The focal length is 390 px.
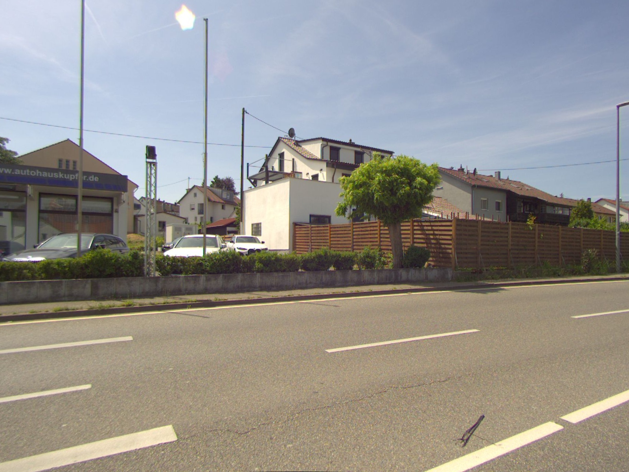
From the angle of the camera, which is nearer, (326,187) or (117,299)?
(117,299)

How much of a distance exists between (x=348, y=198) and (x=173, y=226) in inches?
1687

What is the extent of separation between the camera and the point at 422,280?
12.7m

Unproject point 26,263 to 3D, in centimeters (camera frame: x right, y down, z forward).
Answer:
(-624, 57, 816)

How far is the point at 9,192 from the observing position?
1770 centimetres

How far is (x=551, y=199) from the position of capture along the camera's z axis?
47351 mm

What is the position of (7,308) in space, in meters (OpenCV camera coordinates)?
(-5.69, 1.29, 6.96)

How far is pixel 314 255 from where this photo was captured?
1168 cm

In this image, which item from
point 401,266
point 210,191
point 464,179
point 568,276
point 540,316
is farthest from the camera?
point 210,191

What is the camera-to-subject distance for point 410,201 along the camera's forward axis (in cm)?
1347

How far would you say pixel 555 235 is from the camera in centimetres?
1786

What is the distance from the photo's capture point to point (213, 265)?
9.97 metres

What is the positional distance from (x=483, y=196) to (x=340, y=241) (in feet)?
104

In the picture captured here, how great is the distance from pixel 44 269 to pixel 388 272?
9.55 metres

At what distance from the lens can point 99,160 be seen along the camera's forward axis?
48.5 m

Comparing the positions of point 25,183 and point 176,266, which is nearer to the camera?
point 176,266

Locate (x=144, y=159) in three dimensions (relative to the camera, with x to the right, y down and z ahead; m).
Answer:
(-4.10, -1.77, 9.18)

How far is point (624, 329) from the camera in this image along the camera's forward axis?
691 cm

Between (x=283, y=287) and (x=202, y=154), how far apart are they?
13.6 feet

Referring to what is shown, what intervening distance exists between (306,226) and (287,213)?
1.97 metres

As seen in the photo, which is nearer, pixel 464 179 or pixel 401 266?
pixel 401 266

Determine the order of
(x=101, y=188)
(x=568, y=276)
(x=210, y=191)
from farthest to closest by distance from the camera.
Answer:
1. (x=210, y=191)
2. (x=101, y=188)
3. (x=568, y=276)

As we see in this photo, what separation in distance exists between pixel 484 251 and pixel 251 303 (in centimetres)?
1052
